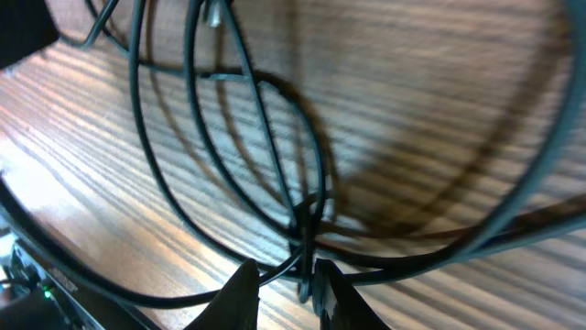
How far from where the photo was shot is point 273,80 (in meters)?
0.101

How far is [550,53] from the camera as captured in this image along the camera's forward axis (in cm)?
6.2

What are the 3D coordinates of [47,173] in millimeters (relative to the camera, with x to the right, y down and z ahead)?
(-221, 8, 268)

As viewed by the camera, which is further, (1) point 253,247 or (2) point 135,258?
(2) point 135,258

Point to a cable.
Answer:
(302,230)

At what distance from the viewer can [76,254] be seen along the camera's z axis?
0.313 meters

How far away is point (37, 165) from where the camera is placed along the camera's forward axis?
272 millimetres

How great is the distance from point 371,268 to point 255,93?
0.246 feet

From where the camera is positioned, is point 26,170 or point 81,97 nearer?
point 81,97

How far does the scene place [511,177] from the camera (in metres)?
0.074

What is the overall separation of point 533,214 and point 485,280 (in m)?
0.025

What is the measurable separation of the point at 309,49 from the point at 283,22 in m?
0.012

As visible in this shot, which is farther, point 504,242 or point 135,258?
point 135,258

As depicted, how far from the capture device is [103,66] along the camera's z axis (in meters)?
0.155

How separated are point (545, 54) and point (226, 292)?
87 mm

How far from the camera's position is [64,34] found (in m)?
0.164

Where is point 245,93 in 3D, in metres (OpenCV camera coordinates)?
(-0.016, -0.026, 0.110)

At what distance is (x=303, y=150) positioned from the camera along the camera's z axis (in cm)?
10.5
